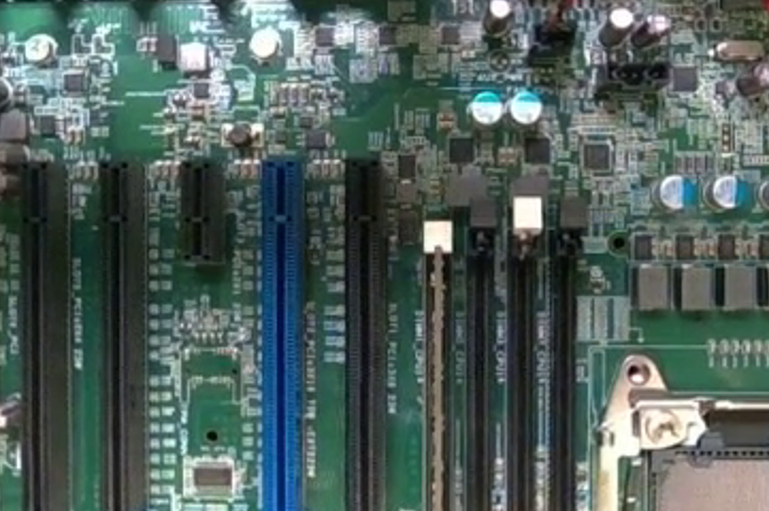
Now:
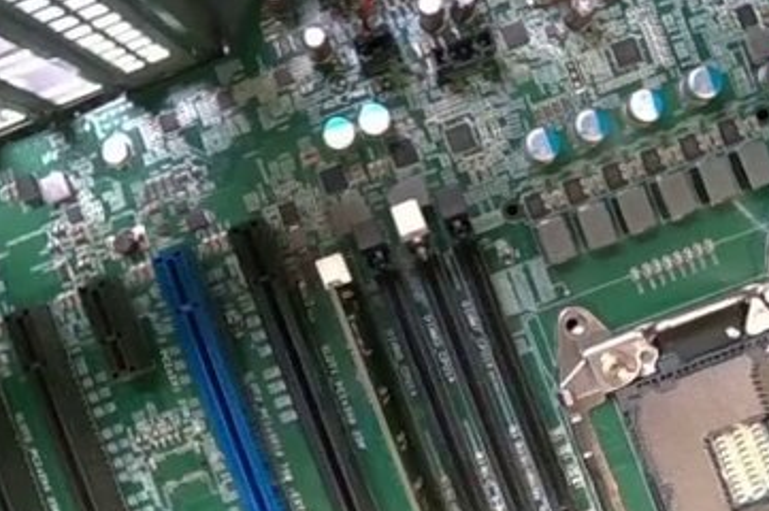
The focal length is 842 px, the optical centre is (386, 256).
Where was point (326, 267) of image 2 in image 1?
[433, 230]
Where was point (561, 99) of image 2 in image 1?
[705, 155]
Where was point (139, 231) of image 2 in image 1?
[257, 128]
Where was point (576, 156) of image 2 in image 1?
[698, 215]
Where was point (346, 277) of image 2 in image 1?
[447, 247]
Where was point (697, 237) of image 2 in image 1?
out of view
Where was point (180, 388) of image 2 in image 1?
[239, 292]
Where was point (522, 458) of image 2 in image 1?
[539, 480]
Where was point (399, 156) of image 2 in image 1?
[531, 152]
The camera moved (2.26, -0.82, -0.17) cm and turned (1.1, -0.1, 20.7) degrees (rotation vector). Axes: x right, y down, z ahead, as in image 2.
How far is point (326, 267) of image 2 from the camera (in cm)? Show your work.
Match in image 1: (433, 230)
Lens distortion: small
Corrected for the turn = (433, 230) rotated by (-1.1, 0.1, -20.7) degrees = (425, 231)
Shift in x = 425 − 326 = 99 px
Pixels from centre = 425 − 386 = 39 px
Depth = (focal length × move right − pixels from centre × move ahead) ÷ shift = (842 × 2.26 − 39 × (-0.17)) ÷ 99 = (1902.92 − (-6.63)) ÷ 99 = 1909.55 ÷ 99 = 19.3 cm
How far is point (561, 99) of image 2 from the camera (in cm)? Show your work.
Match in image 1: (705, 155)
Lens distortion: small
Corrected for the turn = (705, 155) rotated by (-1.1, 0.1, -20.7) degrees = (652, 65)
Shift in x = 652 − 561 = 91 px
Pixels from centre = 652 − 386 = 266 px
Depth = (focal length × move right − pixels from centre × move ahead) ÷ shift = (842 × 2.26 − 266 × (-0.17)) ÷ 91 = (1902.92 − (-45.22)) ÷ 91 = 1948.14 ÷ 91 = 21.4 cm
